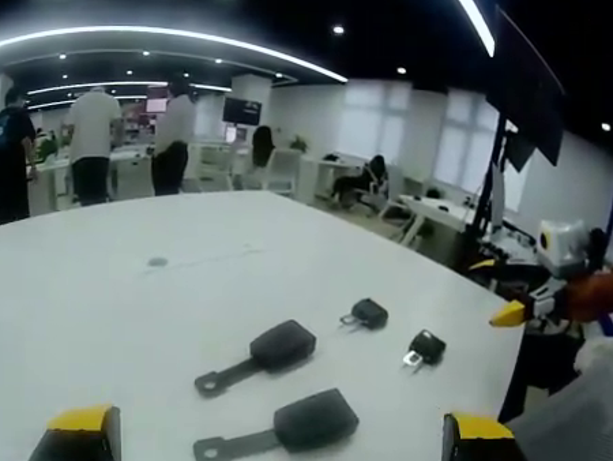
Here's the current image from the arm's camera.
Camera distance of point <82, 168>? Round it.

180 centimetres or so.

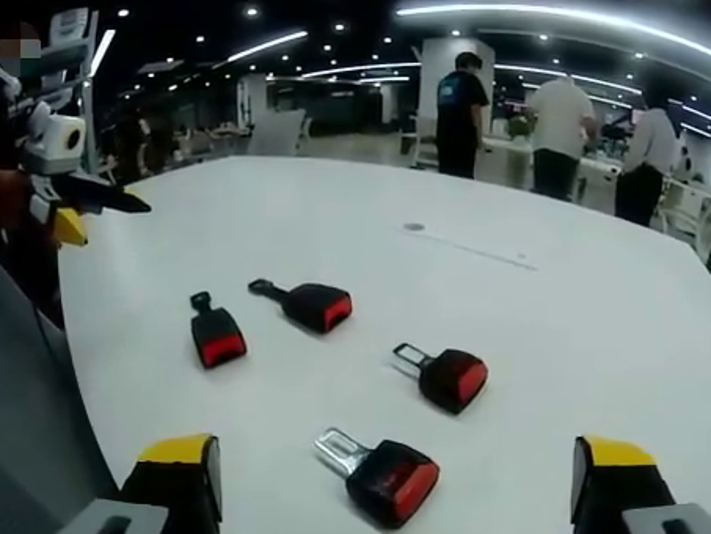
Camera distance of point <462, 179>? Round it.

115 centimetres or so.

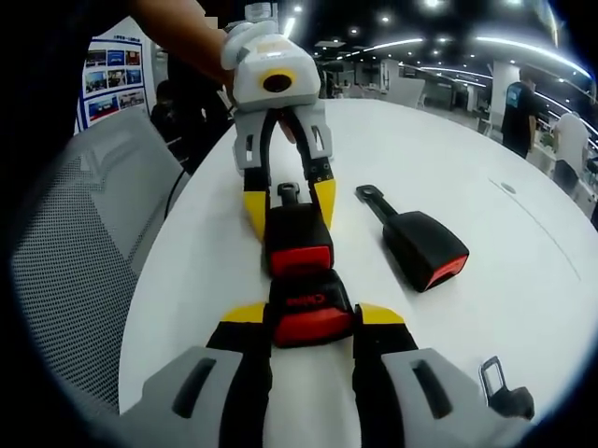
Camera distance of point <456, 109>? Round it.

370 centimetres or so.

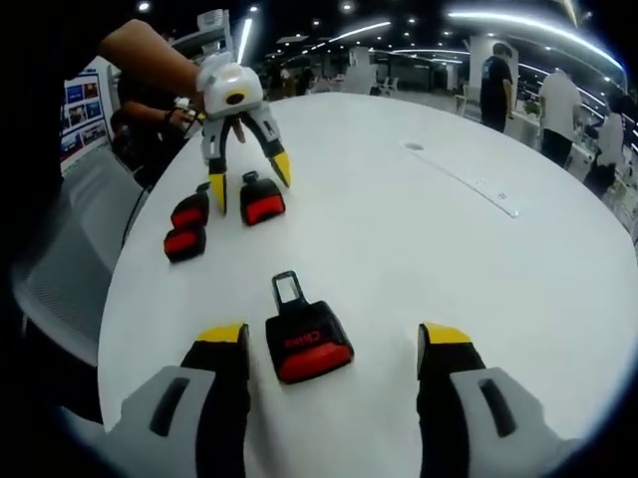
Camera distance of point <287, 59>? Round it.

444 centimetres or so.

